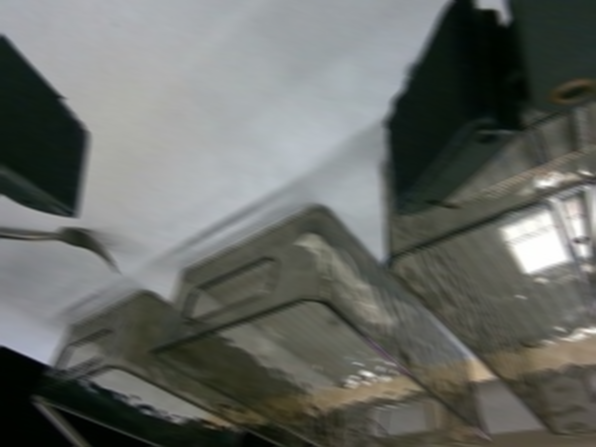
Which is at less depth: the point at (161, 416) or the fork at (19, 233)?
The fork at (19, 233).

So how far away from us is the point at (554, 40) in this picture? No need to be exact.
5 cm.

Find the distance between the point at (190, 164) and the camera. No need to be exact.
26 cm.

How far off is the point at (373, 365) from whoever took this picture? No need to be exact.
44 cm.

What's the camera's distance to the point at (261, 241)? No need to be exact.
29 cm.

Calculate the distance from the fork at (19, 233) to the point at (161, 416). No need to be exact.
29 cm.

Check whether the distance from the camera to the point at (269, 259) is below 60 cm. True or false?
True.

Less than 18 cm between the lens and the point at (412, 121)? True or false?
True.

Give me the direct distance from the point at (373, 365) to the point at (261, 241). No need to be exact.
23 cm.

